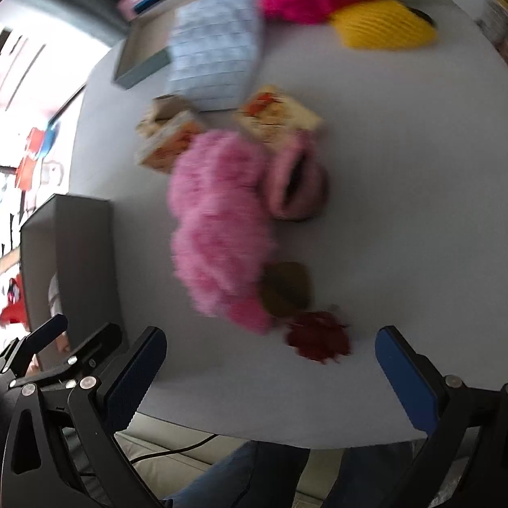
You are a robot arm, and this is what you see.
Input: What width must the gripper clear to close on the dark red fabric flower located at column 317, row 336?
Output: roughly 2.1 in
